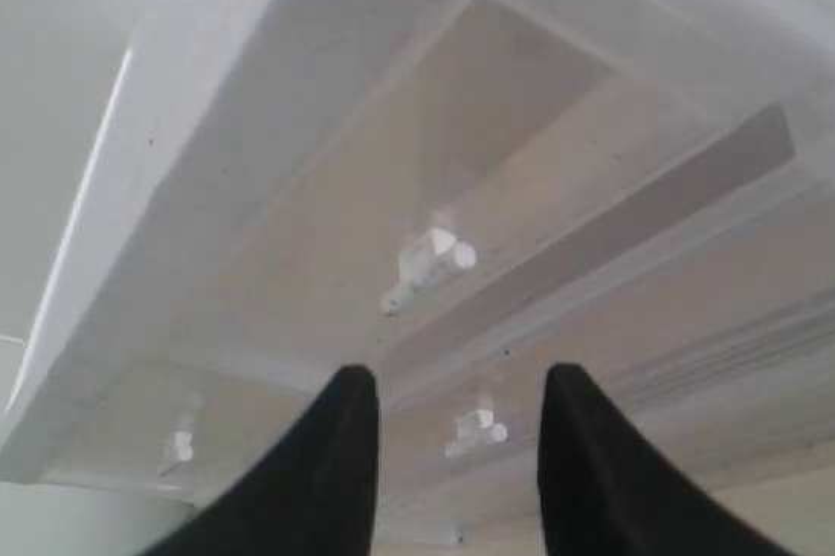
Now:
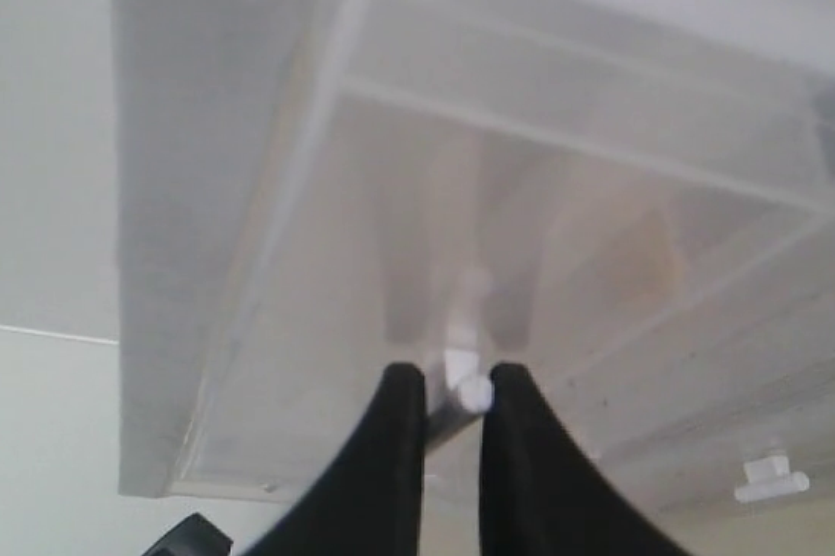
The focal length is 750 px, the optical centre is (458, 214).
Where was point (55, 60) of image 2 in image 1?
out of view
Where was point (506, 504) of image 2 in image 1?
on the gripper
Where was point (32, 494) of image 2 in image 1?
out of view
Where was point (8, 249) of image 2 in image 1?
out of view
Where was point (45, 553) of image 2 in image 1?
out of view
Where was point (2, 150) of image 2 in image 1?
out of view
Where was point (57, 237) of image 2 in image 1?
out of view
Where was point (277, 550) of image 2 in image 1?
on the gripper
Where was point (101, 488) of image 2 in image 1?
out of view
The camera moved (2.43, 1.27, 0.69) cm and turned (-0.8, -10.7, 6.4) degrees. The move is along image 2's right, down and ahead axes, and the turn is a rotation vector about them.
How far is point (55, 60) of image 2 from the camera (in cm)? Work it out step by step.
In image 1: out of view, so can't triangulate
Depth ≈ 46.6 cm
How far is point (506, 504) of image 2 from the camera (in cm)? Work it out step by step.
In image 1: it moves with the camera, so can't triangulate
Depth ≈ 8.9 cm
